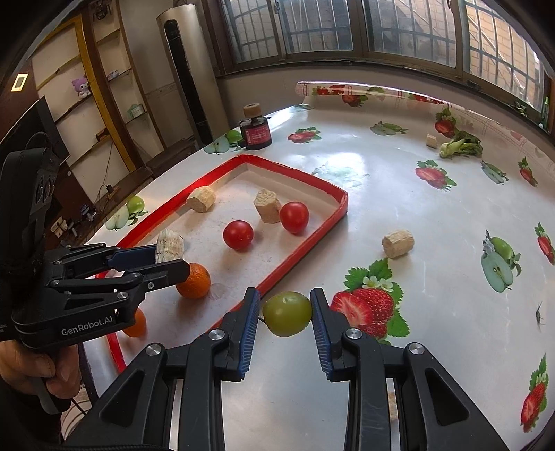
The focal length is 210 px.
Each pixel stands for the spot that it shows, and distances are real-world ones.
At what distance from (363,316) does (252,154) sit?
1.154 feet

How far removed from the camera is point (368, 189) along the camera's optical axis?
26.8cm

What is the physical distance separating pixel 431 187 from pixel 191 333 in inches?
13.99

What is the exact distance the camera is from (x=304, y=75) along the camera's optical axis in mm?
1170

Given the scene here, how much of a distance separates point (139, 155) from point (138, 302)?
210.0cm

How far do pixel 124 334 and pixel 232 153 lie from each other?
1.232 feet

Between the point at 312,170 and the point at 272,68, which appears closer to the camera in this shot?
the point at 312,170

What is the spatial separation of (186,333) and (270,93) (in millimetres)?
1798

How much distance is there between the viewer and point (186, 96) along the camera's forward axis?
1.417 meters

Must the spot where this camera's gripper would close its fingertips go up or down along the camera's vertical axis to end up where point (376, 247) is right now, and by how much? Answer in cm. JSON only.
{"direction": "up", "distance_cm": 2.8}

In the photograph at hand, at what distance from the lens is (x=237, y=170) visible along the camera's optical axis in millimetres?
336

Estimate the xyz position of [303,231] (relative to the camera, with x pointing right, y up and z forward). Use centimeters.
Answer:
(2.2, 0.9, 23.5)

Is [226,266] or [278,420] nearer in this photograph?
[278,420]

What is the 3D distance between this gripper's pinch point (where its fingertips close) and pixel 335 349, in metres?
0.063

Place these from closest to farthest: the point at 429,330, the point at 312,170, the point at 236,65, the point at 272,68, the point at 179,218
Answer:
1. the point at 429,330
2. the point at 179,218
3. the point at 312,170
4. the point at 272,68
5. the point at 236,65

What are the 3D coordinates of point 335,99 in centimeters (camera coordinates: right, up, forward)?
(14.7, 39.4, 49.7)

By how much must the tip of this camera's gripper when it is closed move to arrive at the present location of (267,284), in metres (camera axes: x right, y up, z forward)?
(-0.014, -0.001, 0.047)

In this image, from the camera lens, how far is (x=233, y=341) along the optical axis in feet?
0.241

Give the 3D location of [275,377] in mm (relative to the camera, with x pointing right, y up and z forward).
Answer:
(-6, -110, 144)

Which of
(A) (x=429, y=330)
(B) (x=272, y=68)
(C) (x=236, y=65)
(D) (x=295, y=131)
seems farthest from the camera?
(C) (x=236, y=65)

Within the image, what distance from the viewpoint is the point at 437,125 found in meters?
0.369

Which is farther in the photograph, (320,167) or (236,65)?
(236,65)

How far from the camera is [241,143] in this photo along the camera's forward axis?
0.393m

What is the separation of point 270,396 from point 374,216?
0.215 meters

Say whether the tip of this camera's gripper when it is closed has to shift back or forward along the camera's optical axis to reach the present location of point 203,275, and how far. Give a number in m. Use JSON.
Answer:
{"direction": "forward", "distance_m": 0.061}

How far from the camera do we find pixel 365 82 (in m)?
0.961

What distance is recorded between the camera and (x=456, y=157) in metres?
0.298
